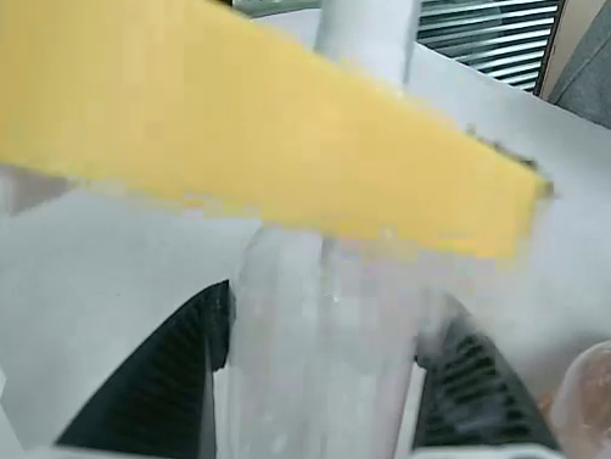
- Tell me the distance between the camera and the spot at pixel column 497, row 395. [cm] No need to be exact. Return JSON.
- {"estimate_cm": 9}
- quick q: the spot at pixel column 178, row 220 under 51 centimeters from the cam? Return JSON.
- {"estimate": true}
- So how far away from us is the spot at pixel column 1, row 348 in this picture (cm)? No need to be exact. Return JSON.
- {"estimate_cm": 27}
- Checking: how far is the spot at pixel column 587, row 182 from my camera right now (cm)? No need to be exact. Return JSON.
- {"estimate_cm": 40}
